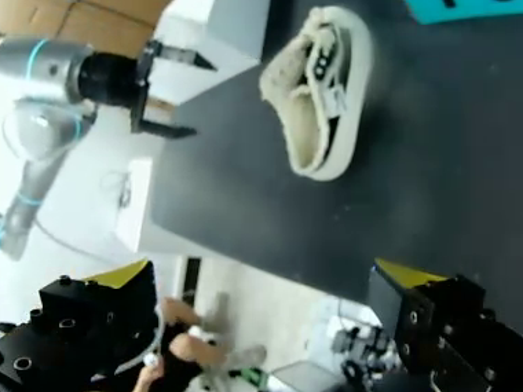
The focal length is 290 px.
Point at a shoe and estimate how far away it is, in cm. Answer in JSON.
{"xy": [313, 84], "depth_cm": 31.7}
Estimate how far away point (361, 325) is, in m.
0.852
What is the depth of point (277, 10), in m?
0.584
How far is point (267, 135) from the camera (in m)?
0.502
